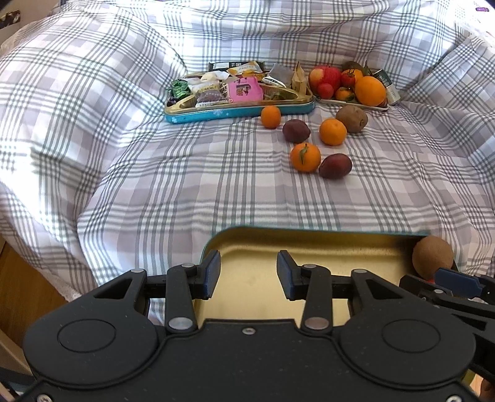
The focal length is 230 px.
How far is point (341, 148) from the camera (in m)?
0.336
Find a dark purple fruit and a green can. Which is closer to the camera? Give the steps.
Dark purple fruit: at (296, 131), depth ≈ 33.5 cm
Green can: at (392, 94), depth ≈ 45.6 cm
Compare the depths: 33.5 < 45.6
Closer: dark purple fruit
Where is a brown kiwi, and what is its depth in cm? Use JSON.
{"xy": [432, 253], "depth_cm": 20.2}
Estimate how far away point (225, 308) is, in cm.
20.6
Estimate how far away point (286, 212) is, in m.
0.263
